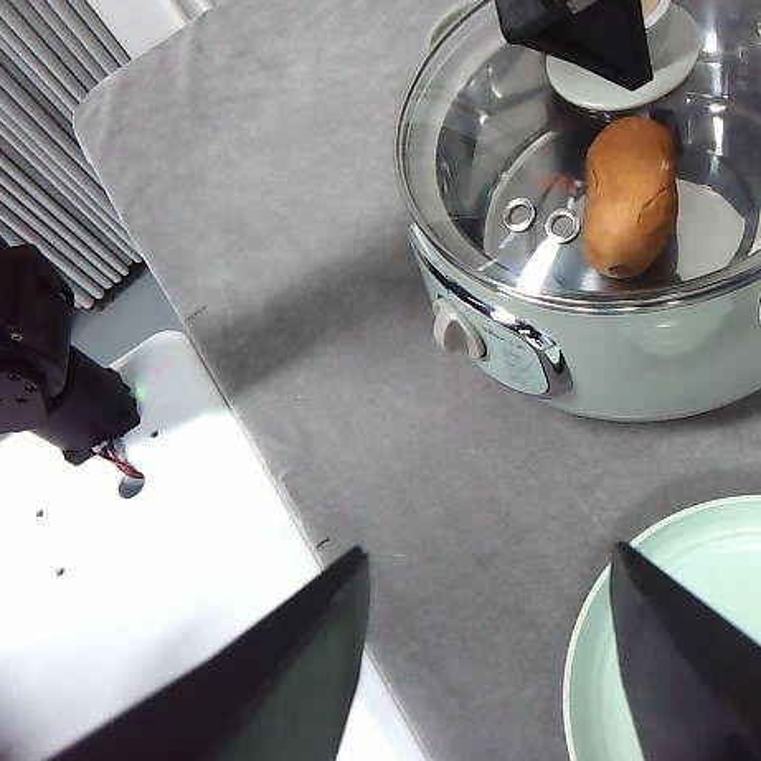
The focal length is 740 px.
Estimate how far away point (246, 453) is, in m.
0.501
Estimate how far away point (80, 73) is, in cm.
134.0
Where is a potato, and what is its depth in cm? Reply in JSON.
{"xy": [631, 159], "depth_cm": 40.1}
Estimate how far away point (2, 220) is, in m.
1.427
